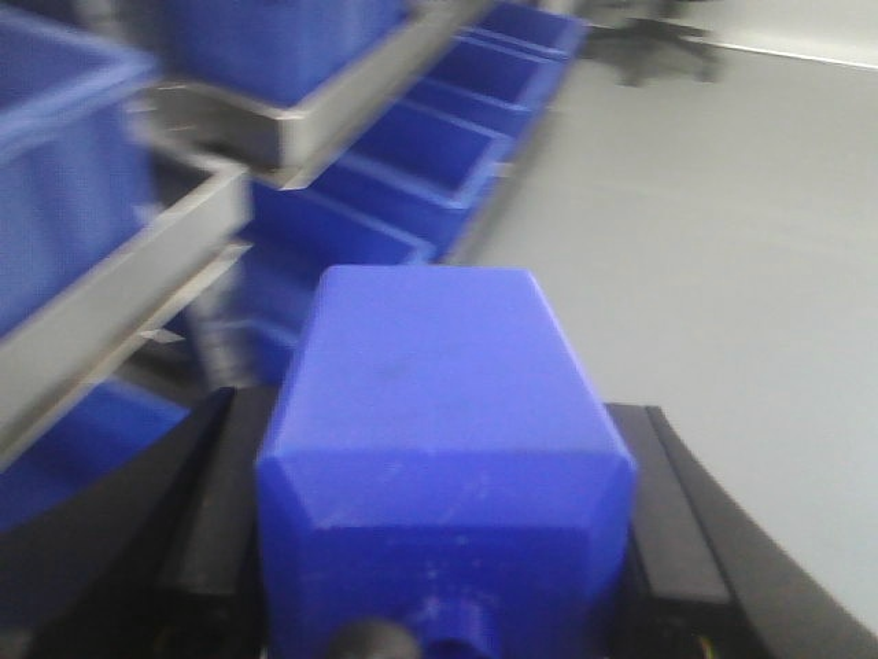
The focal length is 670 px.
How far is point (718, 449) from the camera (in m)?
1.333
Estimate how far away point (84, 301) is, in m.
0.526
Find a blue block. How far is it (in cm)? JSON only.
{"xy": [446, 467], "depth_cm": 8.0}
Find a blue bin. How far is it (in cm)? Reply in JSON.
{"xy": [74, 170], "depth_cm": 47.8}
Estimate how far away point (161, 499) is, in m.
0.082
